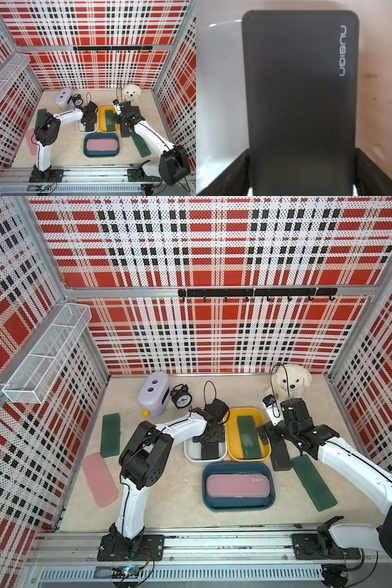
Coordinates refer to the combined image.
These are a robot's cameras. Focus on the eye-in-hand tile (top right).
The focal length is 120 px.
gripper aim correction toward the black pencil case seen at (299, 91) = 0.1 centimeters to the left; 5.2 centimeters up
